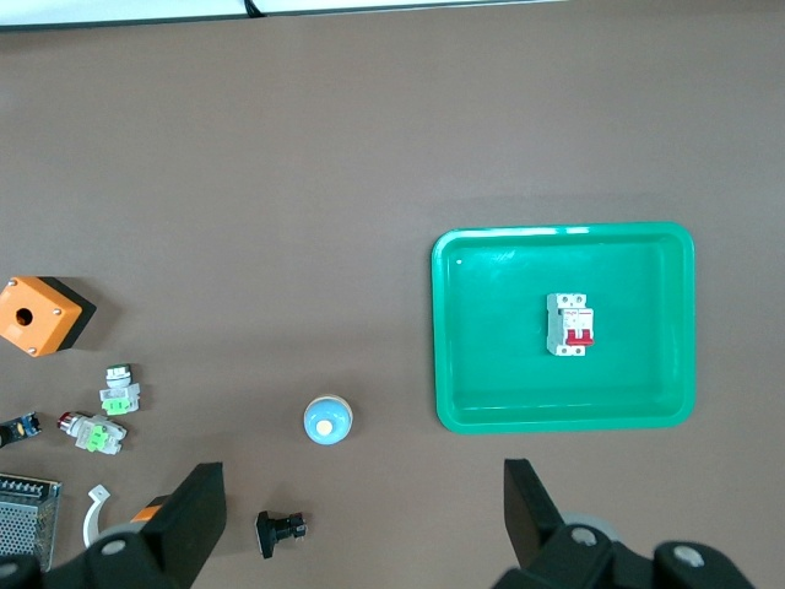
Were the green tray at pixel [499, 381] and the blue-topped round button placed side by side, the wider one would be the green tray.
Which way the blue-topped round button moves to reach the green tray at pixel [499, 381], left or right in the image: right.
